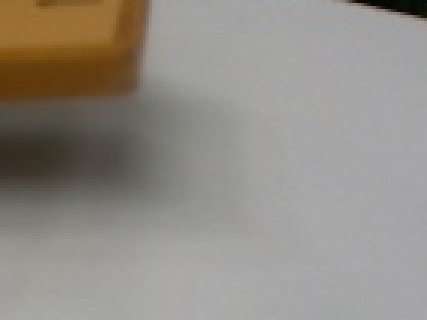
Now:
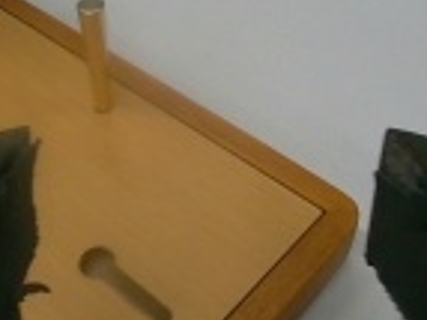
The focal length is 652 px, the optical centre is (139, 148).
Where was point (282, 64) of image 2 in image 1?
[227, 170]
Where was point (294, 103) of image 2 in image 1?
[236, 195]
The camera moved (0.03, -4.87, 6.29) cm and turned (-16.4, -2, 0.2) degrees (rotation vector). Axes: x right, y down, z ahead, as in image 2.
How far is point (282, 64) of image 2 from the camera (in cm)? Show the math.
In image 1: (227, 170)
Lens distortion: small
With the camera's turn undone = (227, 170) rotated by (16.4, 2, -0.2) degrees = (253, -21)
Parallax in y = -21 - 64 = -85 px
Pixels from centre = -21 - 148 = -169 px
Depth = (focal length * move down - pixels from centre * move ahead) / parallax = (652 * (-4.87) - (-169) * 6.29) / (-85) = (-3175.24 - (-1063.01)) / (-85) = -2112.23 / (-85) = 24.8 cm
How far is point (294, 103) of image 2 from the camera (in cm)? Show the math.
In image 1: (236, 195)
Lens distortion: small
With the camera's turn undone = (236, 195) rotated by (16.4, 2, -0.2) degrees = (262, 5)
Parallax in y = 5 - 103 = -98 px
Pixels from centre = 5 - 148 = -143 px
Depth = (focal length * move down - pixels from centre * move ahead) / parallax = (652 * (-4.87) - (-143) * 6.29) / (-98) = (-3175.24 - (-899.47)) / (-98) = -2275.77 / (-98) = 23.2 cm
